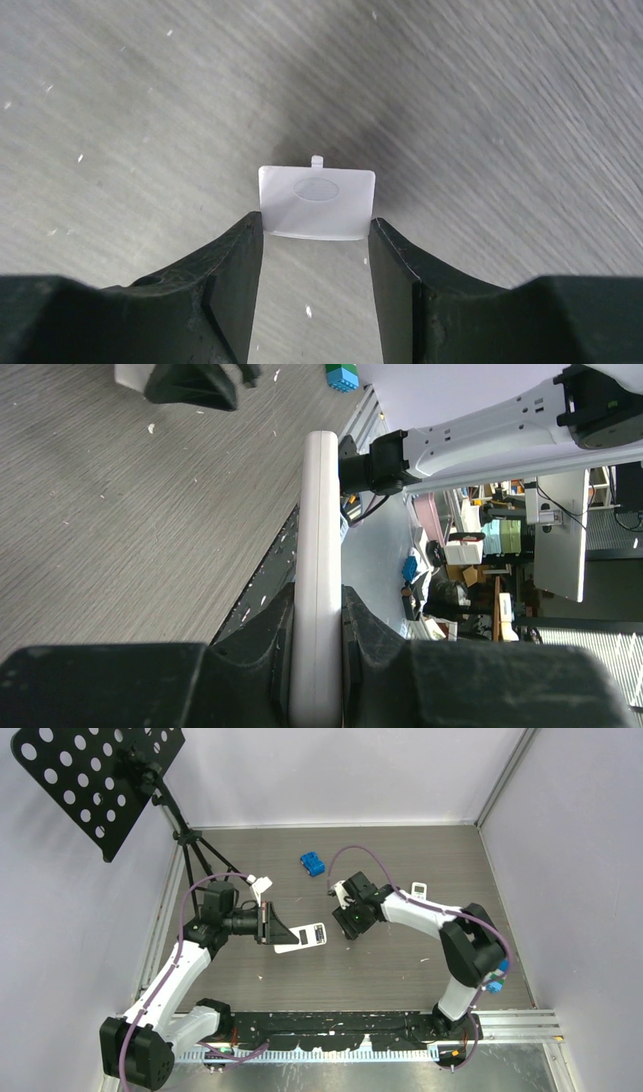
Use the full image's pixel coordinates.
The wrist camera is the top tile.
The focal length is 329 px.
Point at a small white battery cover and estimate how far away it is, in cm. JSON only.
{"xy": [317, 199], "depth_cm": 14.2}
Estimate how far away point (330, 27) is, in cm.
12.2
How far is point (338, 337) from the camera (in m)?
0.205
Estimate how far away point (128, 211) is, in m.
0.168
